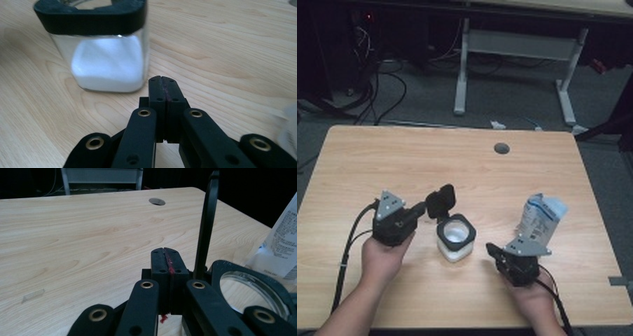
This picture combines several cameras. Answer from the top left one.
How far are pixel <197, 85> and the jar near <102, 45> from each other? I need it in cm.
about 10 cm
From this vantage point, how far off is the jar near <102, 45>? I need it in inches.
about 5 in
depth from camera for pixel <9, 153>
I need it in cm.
about 12 cm
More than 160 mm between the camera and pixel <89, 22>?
no
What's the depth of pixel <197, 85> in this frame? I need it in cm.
about 16 cm
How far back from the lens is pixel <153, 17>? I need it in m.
about 0.25 m
